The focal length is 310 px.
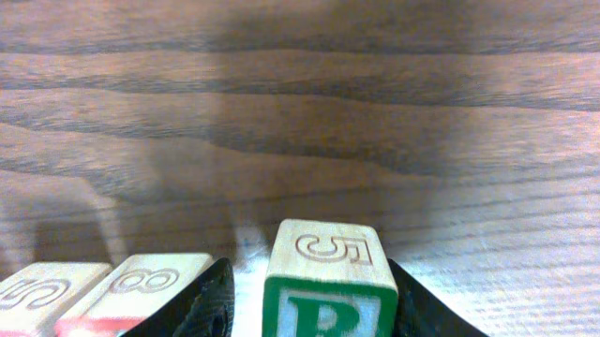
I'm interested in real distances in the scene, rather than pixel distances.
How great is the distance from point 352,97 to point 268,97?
0.079 ft

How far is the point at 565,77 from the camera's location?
3.19 inches

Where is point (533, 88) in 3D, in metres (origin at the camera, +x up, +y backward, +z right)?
(0.022, -0.082, 0.063)

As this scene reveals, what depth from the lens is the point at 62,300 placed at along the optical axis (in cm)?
8.7

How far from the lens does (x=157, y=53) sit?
86mm

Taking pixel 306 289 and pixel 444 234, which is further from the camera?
pixel 444 234

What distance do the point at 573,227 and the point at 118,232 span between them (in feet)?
0.474

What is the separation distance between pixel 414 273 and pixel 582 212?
0.052 metres

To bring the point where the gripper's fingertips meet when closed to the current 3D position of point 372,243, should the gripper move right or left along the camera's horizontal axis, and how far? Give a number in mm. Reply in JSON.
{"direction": "right", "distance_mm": 21}

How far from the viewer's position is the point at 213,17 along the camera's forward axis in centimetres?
8.3

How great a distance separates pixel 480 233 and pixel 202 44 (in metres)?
0.100

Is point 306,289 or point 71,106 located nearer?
point 306,289

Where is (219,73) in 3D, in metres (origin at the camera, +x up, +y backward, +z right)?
(0.027, -0.086, -0.023)

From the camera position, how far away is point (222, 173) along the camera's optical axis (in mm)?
94

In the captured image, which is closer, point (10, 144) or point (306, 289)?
point (306, 289)

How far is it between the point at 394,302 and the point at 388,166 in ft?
0.125

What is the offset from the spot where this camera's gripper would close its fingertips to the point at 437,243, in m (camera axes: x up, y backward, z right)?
(0.010, 0.000, 0.044)

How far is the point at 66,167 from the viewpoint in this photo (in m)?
0.097

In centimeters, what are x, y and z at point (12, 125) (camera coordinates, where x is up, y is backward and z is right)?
(1.3, -9.4, -9.0)

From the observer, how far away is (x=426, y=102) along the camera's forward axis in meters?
0.085

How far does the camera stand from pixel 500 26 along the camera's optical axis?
0.258 feet

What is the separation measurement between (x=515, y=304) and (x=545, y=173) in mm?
45

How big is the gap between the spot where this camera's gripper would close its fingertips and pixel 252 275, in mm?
17

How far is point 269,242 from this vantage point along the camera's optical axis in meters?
0.099
